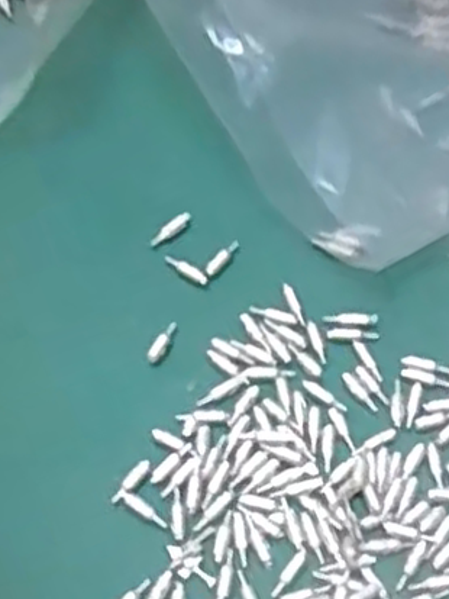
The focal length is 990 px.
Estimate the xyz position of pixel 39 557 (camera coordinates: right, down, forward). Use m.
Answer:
(-0.065, 0.091, 0.351)

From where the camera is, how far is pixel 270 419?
37.5 cm

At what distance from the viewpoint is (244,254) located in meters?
0.424

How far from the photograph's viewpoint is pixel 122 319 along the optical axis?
16.01 inches

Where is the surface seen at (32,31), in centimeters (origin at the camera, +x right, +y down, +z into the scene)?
(-8.6, -12.1, 49.1)

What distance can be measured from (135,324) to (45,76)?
0.419 feet

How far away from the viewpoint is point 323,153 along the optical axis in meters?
0.396

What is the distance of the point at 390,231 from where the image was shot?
417mm

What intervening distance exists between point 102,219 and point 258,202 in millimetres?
66

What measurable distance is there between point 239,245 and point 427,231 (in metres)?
0.080

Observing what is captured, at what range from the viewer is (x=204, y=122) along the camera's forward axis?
449 mm

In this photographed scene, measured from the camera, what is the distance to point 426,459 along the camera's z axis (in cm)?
36.4

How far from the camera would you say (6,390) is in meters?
0.392

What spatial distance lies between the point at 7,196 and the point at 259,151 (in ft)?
0.350

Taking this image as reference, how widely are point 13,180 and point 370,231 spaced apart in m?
0.150

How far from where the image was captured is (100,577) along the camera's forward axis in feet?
1.126

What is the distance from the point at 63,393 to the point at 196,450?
5.9 centimetres

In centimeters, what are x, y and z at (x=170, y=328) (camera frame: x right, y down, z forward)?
(-2.1, 1.2, 40.0)

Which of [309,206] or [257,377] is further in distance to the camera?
[309,206]
